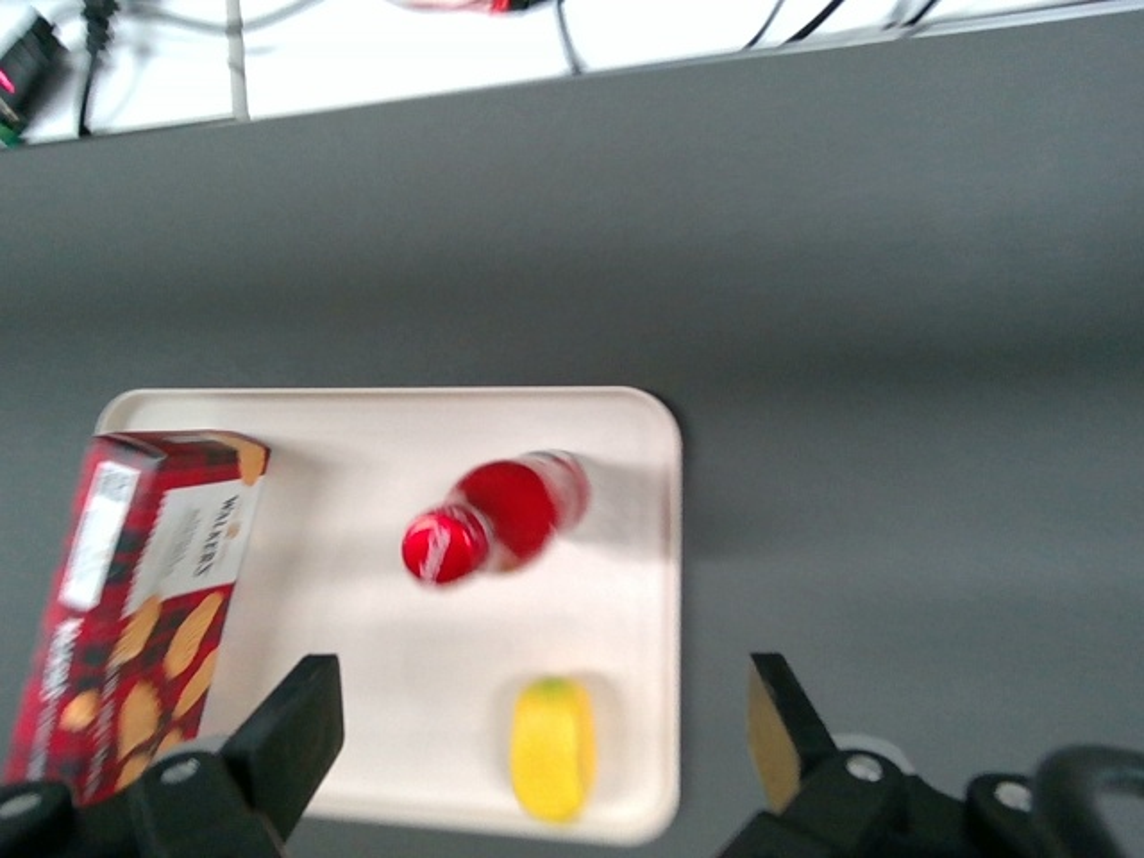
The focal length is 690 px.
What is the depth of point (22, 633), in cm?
46.5
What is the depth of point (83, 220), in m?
0.456
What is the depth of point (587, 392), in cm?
41.1
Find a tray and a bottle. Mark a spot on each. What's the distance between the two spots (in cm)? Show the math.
Tray: pixel (438, 662), depth: about 42.5 cm
Bottle: pixel (506, 508), depth: about 27.6 cm
Gap in the image plane: about 12.6 cm
Depth gap = 42.5 - 27.6 = 14.9 cm
Straight-line distance = sqrt(gap in the image plane^2 + depth gap^2) = sqrt(12.6^2 + 14.9^2) = 19.5 cm
